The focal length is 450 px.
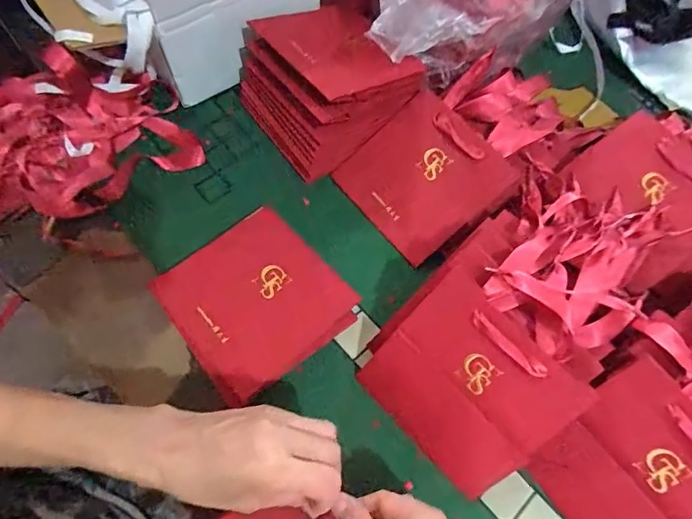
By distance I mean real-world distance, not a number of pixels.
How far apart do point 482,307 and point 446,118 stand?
0.210 metres

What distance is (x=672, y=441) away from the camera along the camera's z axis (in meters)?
0.336

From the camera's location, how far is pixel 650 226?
0.430 m

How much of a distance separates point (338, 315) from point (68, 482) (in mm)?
302

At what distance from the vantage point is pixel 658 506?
0.343 metres

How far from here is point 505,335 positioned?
353 millimetres

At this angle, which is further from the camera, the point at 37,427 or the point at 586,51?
the point at 586,51

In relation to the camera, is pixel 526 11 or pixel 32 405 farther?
pixel 526 11

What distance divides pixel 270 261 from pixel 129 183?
0.562 feet

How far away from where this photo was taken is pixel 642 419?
0.342m

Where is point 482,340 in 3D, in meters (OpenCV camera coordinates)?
(0.108, 0.064, 0.359)

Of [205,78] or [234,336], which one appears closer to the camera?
[234,336]

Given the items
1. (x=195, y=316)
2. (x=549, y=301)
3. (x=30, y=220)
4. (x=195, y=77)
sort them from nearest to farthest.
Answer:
(x=549, y=301), (x=195, y=316), (x=30, y=220), (x=195, y=77)

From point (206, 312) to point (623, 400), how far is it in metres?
0.347

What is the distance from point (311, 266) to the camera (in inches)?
17.30

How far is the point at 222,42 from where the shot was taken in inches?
19.04

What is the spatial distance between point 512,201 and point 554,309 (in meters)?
0.147

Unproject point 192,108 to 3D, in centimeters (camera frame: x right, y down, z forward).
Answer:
(-17.7, -17.4, 52.1)

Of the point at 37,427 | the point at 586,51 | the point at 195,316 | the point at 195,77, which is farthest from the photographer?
the point at 586,51

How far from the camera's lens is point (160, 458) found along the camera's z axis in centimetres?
29.2

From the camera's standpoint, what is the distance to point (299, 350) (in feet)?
1.356

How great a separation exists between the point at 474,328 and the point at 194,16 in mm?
393

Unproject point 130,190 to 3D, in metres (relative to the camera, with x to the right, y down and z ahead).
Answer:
(-0.221, -0.071, 0.464)
